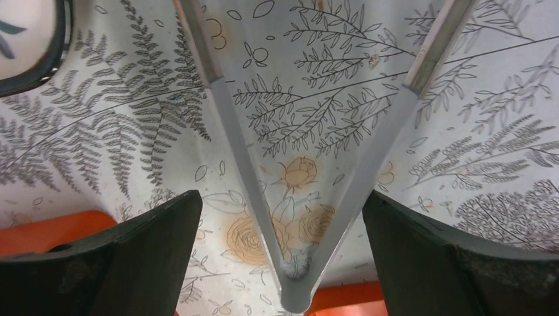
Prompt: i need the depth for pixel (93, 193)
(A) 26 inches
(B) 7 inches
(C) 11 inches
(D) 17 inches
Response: B

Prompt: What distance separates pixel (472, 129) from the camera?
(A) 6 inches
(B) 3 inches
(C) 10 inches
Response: A

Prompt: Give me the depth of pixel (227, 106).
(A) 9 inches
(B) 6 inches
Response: B

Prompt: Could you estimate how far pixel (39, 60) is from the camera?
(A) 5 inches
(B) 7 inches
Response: A

